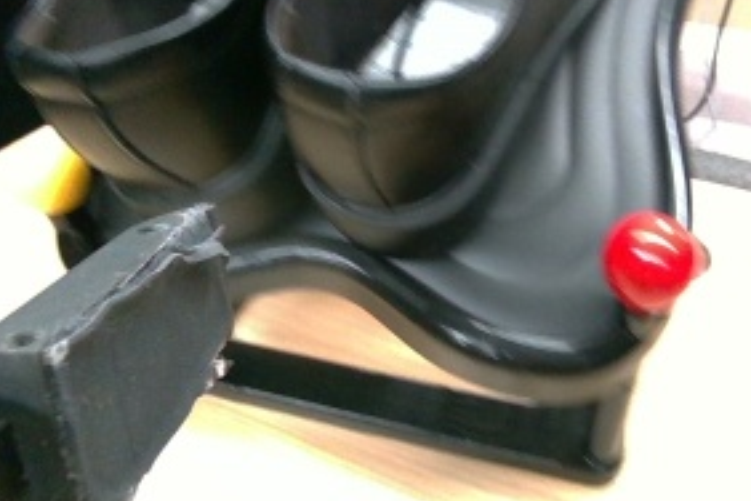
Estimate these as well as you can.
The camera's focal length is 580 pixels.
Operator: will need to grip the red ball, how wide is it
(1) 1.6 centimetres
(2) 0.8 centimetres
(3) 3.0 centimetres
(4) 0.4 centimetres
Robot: (3)
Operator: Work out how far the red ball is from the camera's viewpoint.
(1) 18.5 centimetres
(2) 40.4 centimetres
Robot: (1)
